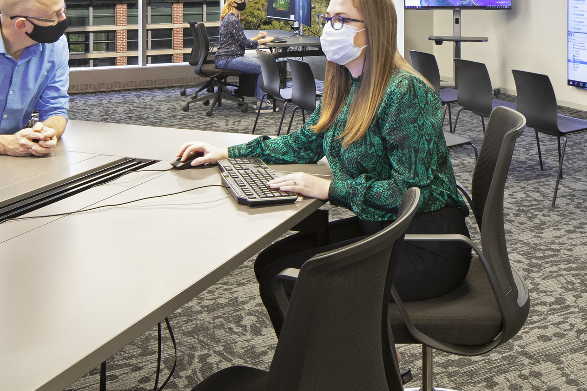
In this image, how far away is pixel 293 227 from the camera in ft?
6.82

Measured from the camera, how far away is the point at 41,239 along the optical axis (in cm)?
183

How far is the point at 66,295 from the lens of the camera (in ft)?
4.94

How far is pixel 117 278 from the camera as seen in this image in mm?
1589

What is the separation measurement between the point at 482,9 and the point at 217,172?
307 inches

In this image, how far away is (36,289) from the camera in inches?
60.6

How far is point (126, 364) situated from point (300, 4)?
720 centimetres

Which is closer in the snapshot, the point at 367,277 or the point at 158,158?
the point at 367,277

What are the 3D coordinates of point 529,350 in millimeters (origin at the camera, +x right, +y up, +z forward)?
(886, -581, 3028)

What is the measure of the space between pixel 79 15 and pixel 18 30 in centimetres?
712

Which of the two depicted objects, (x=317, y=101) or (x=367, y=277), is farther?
(x=317, y=101)

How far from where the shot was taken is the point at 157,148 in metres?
2.79

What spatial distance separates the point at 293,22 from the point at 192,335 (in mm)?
7031

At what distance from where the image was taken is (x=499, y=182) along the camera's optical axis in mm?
1993

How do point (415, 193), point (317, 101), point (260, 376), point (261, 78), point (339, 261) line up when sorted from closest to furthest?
point (339, 261)
point (415, 193)
point (260, 376)
point (317, 101)
point (261, 78)

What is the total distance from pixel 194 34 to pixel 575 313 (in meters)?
6.43

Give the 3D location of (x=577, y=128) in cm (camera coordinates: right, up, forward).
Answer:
(185, 43, 513)

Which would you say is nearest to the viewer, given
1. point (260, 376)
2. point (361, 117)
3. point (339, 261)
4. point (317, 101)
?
point (339, 261)

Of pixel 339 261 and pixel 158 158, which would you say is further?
pixel 158 158

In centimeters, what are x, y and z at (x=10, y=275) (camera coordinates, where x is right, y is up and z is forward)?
(-54, -15, 161)

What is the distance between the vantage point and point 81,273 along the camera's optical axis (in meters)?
1.62

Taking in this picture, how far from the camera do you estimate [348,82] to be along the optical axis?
7.98 feet

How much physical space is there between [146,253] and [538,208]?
3681 millimetres
